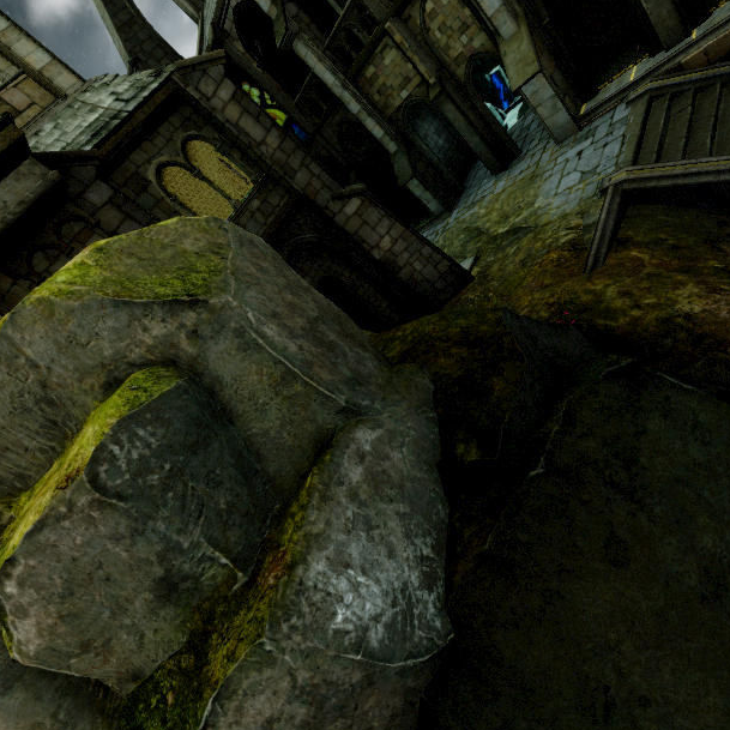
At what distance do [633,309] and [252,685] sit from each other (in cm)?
830

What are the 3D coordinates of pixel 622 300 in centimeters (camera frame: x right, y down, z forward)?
(503, -126, 756)

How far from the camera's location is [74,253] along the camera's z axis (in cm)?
594

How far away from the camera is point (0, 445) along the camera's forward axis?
3000 millimetres

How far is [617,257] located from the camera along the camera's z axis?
857 centimetres

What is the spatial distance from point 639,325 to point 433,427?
18.7 ft

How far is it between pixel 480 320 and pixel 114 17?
2230 centimetres

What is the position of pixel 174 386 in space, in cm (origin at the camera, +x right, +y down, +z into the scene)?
(-141, 16, 282)

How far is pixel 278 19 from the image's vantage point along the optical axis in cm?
1433

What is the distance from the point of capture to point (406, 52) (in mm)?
13642

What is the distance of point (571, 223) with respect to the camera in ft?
32.8

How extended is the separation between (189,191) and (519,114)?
2317cm

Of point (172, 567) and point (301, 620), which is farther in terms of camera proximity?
point (172, 567)

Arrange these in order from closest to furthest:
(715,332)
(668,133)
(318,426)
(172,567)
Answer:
1. (172,567)
2. (318,426)
3. (715,332)
4. (668,133)

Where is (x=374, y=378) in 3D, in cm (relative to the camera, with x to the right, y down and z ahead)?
(10, 14, 393)

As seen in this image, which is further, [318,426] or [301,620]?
[318,426]

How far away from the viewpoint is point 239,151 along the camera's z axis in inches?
385

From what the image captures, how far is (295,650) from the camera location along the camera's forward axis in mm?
2163

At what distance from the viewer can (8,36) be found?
8.30 meters

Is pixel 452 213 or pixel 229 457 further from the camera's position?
pixel 452 213

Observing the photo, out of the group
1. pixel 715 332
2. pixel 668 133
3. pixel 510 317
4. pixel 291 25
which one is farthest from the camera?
pixel 291 25

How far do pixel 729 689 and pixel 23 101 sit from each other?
14.1 metres

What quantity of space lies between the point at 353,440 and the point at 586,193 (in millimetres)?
10772
